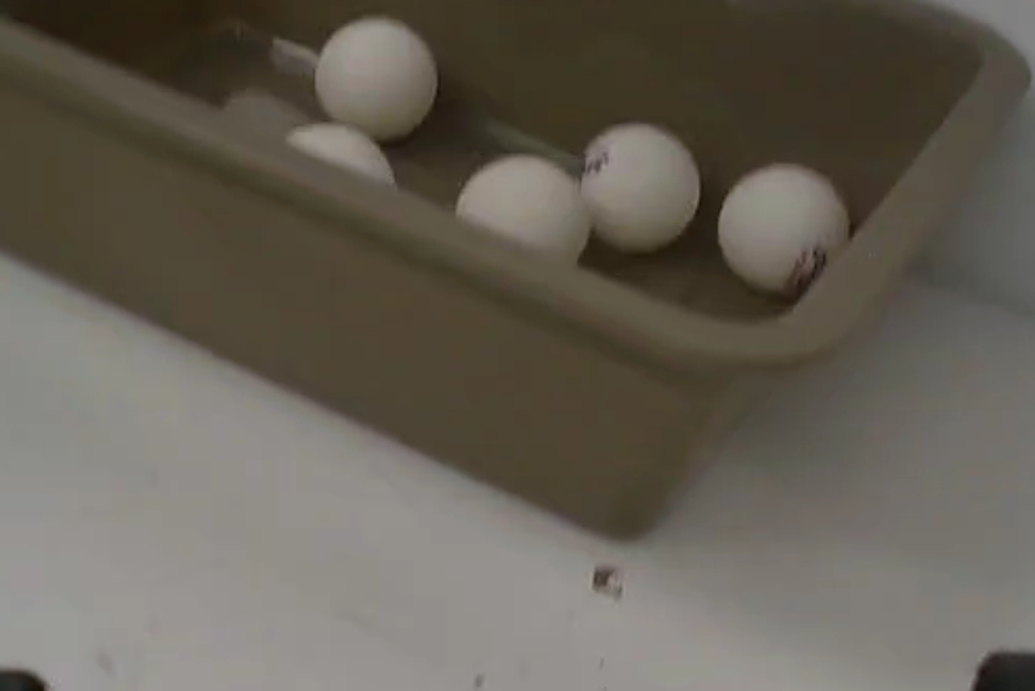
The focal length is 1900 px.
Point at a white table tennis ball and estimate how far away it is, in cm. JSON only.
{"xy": [782, 208], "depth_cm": 58.3}
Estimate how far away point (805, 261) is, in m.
0.581
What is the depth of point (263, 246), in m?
0.477
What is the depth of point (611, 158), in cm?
58.6
